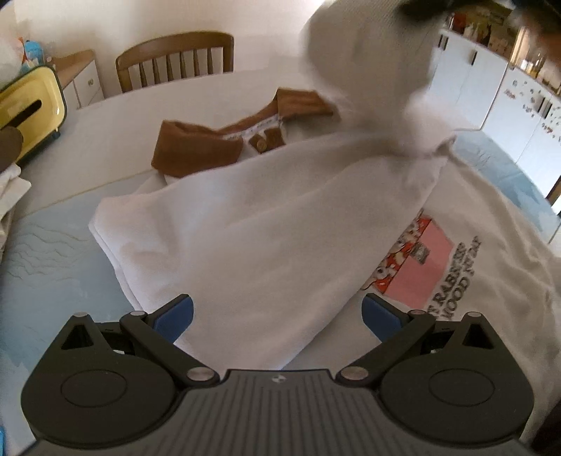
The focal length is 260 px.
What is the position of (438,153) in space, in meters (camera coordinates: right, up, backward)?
(0.208, 0.100, -0.279)

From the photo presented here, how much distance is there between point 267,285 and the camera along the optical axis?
18.2 centimetres

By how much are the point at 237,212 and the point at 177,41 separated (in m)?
0.902

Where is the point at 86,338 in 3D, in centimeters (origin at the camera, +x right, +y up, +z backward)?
(-6.4, -3.6, -6.7)

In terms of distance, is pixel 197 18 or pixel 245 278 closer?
pixel 245 278

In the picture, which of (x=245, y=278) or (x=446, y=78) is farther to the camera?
(x=446, y=78)

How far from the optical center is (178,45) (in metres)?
0.737

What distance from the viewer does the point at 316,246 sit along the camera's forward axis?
0.199 metres

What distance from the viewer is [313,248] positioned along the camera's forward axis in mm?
198

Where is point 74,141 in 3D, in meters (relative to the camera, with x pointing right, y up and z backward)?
(-0.318, 0.143, -0.311)

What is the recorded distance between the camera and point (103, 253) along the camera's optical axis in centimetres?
19.9

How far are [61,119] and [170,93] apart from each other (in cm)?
20.8

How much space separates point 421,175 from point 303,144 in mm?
134

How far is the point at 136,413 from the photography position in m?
0.038

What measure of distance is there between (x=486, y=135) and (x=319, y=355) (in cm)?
59.9

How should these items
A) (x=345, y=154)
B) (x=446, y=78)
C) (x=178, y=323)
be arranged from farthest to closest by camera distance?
(x=446, y=78) > (x=345, y=154) > (x=178, y=323)

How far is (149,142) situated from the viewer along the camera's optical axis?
11.86 inches

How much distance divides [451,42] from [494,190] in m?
2.263

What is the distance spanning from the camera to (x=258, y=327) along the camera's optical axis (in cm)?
16.2

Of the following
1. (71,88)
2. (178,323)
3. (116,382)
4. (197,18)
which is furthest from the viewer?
(197,18)

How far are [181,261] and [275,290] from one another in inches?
2.84

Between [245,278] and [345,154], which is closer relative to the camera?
[245,278]

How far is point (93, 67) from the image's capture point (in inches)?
27.35
